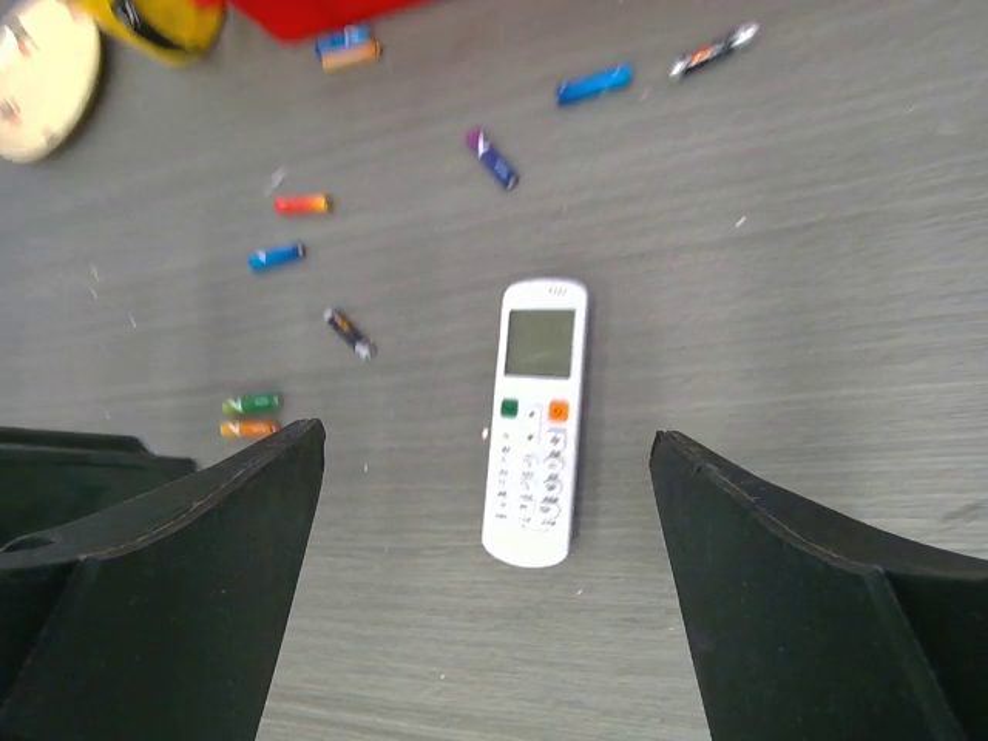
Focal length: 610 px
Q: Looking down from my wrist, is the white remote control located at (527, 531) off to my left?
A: No.
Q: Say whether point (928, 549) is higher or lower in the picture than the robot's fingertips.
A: Lower.
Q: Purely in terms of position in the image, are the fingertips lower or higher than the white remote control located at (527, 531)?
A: Higher.
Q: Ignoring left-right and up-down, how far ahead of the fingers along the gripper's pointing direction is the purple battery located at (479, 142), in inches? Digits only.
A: 9.6
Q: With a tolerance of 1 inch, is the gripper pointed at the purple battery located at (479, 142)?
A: No.
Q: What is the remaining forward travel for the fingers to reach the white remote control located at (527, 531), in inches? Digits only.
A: 1.9
